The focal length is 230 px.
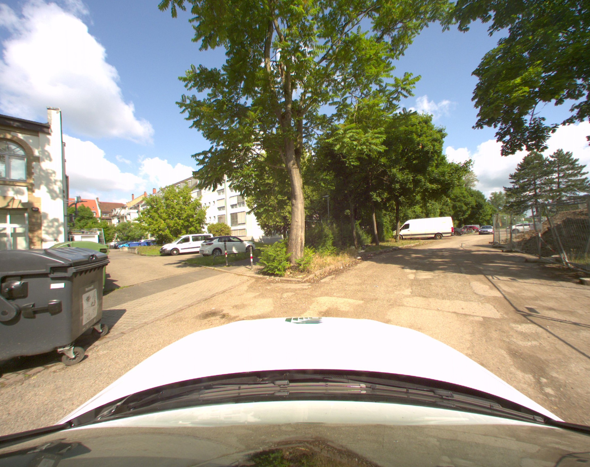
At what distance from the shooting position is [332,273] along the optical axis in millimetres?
7878

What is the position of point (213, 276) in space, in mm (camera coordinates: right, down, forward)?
(-3054, 1562, 8569)

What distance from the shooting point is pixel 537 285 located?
519 centimetres

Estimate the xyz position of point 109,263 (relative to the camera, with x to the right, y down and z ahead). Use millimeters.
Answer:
(-2728, 436, 3410)

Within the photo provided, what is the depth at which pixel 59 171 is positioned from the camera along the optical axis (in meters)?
13.1

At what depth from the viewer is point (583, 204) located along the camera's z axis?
15.8ft

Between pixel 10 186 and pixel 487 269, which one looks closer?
pixel 487 269

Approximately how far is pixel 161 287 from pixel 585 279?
1093cm

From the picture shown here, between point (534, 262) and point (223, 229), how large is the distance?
36.4 metres

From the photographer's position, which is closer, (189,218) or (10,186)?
(10,186)

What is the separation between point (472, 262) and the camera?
858 cm

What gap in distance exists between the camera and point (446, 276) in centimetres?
663

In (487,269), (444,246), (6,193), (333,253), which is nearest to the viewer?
(487,269)

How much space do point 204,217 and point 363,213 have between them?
67.0 ft

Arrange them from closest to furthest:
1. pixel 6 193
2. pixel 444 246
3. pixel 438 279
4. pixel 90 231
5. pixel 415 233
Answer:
pixel 438 279 < pixel 6 193 < pixel 444 246 < pixel 415 233 < pixel 90 231

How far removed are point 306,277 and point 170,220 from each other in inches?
1044

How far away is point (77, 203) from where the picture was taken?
14181mm

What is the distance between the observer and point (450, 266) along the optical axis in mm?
8071

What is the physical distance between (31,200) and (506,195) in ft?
257

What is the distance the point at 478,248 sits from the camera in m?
13.1

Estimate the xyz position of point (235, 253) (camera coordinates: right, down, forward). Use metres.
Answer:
(-4.02, 1.36, 15.53)

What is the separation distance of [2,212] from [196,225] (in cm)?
1753

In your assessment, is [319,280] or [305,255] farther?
[305,255]
